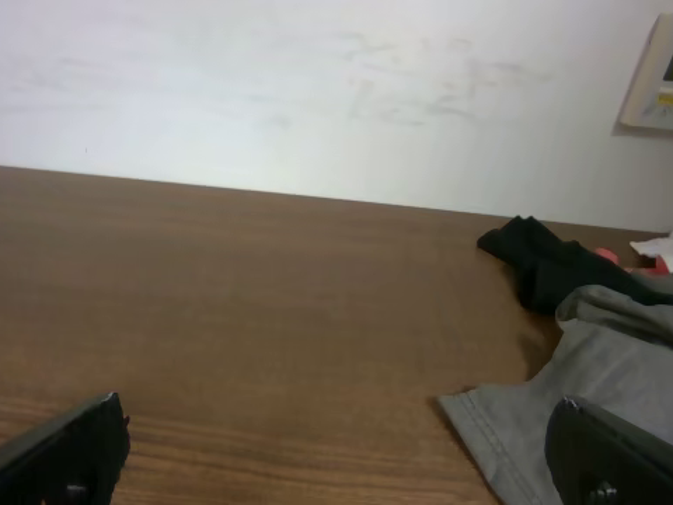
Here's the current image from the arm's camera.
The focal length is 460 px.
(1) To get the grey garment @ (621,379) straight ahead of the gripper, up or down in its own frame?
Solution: down
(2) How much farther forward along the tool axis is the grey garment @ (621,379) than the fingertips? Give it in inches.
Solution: about 6.7 inches
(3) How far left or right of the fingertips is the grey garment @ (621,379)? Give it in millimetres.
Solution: right by 190 millimetres
